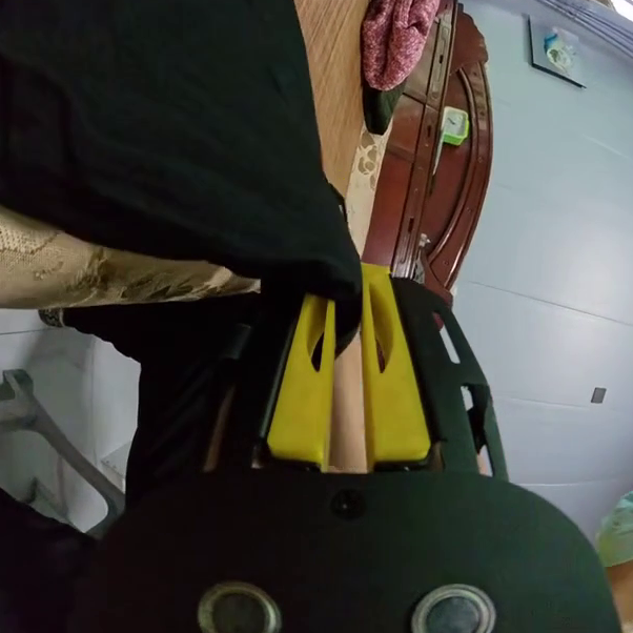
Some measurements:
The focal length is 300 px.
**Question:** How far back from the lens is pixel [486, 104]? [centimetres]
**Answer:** 133.0 centimetres.

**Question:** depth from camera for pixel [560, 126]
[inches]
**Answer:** 50.3 inches.

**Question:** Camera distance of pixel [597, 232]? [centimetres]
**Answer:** 132.4 centimetres.

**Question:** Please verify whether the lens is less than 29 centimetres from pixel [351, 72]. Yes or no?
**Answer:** No.

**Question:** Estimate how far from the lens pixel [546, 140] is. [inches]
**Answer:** 51.9 inches.

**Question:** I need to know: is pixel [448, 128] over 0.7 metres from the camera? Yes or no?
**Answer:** Yes.

